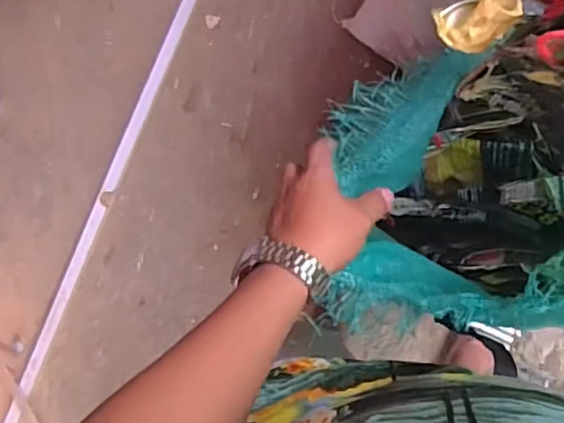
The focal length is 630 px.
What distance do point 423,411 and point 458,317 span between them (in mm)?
242

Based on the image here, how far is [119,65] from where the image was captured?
1435 mm

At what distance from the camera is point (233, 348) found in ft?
1.41

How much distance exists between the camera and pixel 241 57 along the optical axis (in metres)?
1.38

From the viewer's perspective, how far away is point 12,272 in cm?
148.8

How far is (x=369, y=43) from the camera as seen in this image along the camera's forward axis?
4.114 feet

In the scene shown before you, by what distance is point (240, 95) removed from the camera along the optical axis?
138.6cm

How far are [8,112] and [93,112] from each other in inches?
7.84

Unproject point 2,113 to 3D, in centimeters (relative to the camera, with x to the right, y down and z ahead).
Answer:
(-64.4, -23.3, 147.8)

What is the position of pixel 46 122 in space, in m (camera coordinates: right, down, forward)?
(-0.541, -0.212, 1.474)

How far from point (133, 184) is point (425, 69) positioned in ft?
3.13

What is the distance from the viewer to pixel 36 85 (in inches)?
57.75

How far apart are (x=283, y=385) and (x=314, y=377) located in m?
0.03

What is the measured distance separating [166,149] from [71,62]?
30.9cm

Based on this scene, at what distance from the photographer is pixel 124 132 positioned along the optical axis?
143.0 centimetres

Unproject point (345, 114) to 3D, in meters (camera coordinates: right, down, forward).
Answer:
(0.063, -0.096, 0.598)

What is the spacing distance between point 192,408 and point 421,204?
19.95 inches

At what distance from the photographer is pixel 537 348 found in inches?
54.85
